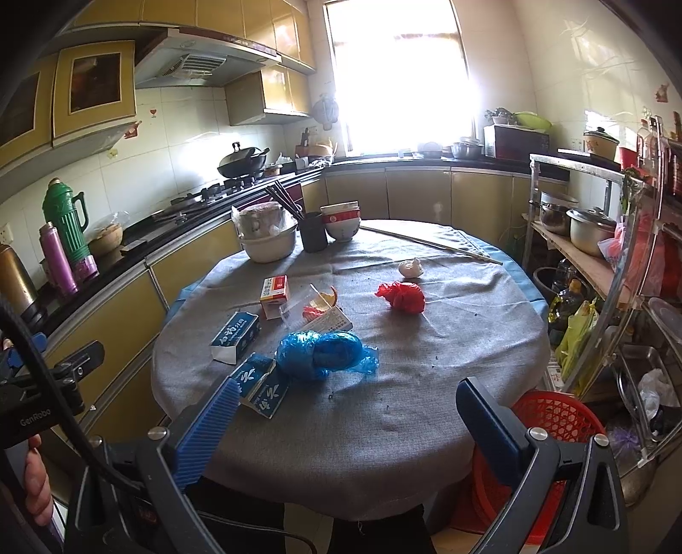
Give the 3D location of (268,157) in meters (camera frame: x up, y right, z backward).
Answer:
(1.210, -0.646, -1.904)

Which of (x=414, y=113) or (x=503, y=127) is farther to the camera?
(x=414, y=113)

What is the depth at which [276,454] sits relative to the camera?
0.840 ft

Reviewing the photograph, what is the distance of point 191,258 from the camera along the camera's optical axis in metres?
0.76

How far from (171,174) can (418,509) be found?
1.67 metres

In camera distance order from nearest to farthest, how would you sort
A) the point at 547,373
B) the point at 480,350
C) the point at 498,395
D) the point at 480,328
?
the point at 498,395 → the point at 480,350 → the point at 480,328 → the point at 547,373

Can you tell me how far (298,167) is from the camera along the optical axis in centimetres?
184.7

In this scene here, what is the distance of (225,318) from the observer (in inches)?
20.14

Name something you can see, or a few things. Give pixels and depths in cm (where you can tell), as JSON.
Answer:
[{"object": "white crumpled wad", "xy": [410, 269], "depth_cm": 53.2}, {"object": "red bag", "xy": [403, 296], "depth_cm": 43.3}, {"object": "round table", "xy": [426, 384], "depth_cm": 31.5}, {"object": "blue plastic bag", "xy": [324, 354], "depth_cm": 32.1}, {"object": "clear wrapper", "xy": [296, 310]}, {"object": "red basket", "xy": [558, 416]}]

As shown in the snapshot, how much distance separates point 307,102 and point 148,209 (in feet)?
5.29

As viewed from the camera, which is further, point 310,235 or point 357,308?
point 310,235

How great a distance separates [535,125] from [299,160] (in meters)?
1.80

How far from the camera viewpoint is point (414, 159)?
152.7 centimetres

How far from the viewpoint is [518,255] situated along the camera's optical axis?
4.676 ft

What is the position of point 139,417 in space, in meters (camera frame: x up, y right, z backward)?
(-0.353, -0.619, -0.549)

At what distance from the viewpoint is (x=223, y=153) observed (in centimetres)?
144.5

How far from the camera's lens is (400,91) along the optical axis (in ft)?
5.43

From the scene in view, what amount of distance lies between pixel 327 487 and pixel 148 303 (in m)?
0.70
